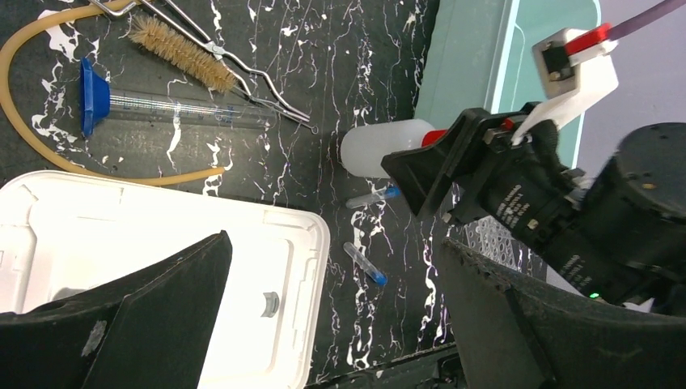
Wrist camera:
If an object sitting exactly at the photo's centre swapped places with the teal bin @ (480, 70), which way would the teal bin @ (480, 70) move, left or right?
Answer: left
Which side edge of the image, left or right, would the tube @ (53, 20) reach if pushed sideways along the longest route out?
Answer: right
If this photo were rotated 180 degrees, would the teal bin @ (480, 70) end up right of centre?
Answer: no
